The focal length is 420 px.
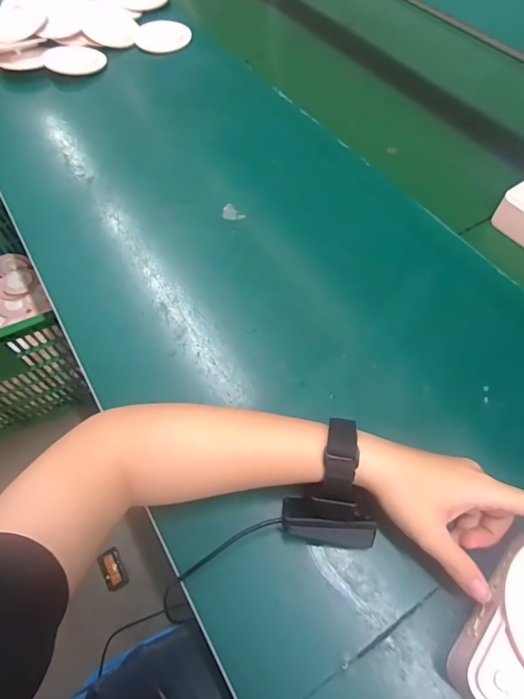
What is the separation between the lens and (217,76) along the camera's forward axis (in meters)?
0.701

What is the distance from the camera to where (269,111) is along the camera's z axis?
2.079 feet

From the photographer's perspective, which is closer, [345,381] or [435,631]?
[435,631]

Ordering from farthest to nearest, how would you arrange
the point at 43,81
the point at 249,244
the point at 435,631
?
the point at 43,81 > the point at 249,244 > the point at 435,631

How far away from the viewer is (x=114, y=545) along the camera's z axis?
1.043m

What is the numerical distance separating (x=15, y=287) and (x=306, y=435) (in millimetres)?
1219

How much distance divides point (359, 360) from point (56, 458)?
11.05 inches

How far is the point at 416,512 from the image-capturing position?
0.997 ft

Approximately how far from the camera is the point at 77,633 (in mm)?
940

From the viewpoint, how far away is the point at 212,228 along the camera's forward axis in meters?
0.530

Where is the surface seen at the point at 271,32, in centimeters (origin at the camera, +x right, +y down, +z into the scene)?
(3.1, -95.5, 125.2)

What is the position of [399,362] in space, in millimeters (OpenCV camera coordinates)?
(137, 13, 422)

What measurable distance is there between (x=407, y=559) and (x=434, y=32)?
1.475m

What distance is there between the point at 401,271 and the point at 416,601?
31.8 centimetres

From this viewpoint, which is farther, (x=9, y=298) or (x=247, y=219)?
(x=9, y=298)

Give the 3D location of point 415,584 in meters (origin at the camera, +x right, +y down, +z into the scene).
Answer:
(0.118, 0.180, 0.328)

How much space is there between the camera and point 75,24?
0.754m

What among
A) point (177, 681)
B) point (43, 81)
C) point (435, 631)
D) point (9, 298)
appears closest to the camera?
point (435, 631)

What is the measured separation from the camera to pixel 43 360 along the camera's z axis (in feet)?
3.297

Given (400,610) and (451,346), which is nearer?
(400,610)

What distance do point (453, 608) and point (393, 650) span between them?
0.180 ft

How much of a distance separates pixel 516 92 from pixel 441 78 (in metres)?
0.232

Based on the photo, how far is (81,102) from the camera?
0.678 m
